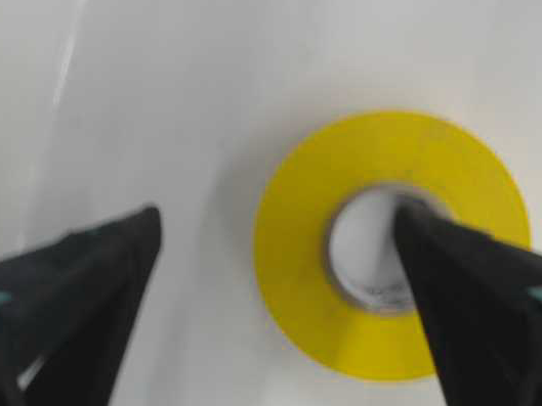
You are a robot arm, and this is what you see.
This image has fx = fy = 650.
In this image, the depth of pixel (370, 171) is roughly 17.3cm.
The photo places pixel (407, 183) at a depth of 17.3cm.
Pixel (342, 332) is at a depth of 17.8cm.
